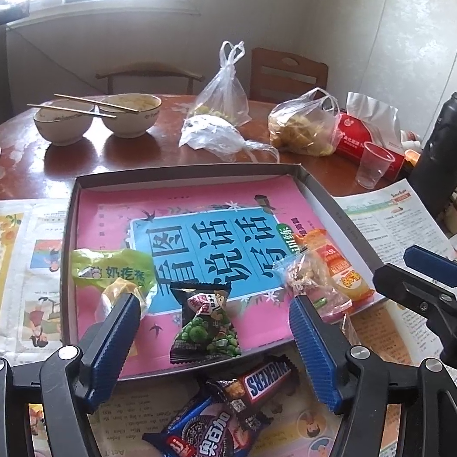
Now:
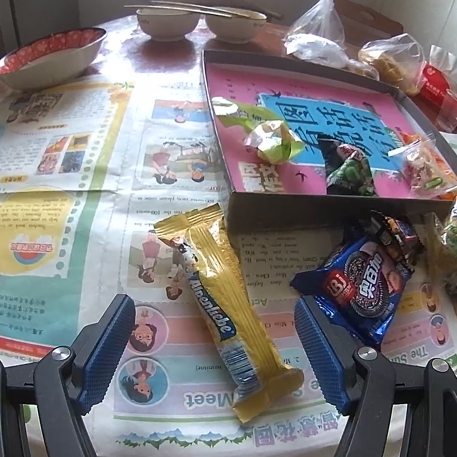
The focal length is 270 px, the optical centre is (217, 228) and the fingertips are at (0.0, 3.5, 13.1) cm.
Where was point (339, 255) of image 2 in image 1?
[179, 420]
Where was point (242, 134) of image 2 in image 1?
[96, 293]
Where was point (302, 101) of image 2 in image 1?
[178, 218]
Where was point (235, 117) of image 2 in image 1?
[87, 278]
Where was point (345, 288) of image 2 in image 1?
[183, 450]
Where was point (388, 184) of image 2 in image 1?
[265, 310]
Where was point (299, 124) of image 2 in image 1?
[167, 257]
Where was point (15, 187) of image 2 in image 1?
out of view
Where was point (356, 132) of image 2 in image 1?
[235, 249]
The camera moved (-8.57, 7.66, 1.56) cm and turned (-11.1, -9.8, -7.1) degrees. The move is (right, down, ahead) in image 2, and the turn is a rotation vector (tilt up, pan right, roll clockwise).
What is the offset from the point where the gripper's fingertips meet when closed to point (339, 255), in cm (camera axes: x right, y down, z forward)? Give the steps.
Same point in image 1: (179, 420)
Lens distortion: too large to triangulate
Estimated depth ≈ 14.9 cm
Right of the camera ≈ 7.3 cm
Down from the camera ≈ 1.7 cm
Offset = (right, down, depth) − fingertips = (7.3, 1.7, 14.9) − (0.0, 3.5, 13.1) = (7.3, -1.8, 1.8) cm
Between the fingers? no
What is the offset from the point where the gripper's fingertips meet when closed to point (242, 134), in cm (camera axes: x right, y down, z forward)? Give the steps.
Same point in image 1: (96, 293)
Lens distortion: too large to triangulate
Estimated depth ≈ 21.4 cm
Right of the camera ≈ 2.0 cm
Down from the camera ≈ -7.8 cm
Offset = (right, down, depth) − fingertips = (2.0, -7.8, 21.4) − (0.0, 3.5, 13.1) = (2.0, -11.3, 8.3) cm
Between the fingers? no
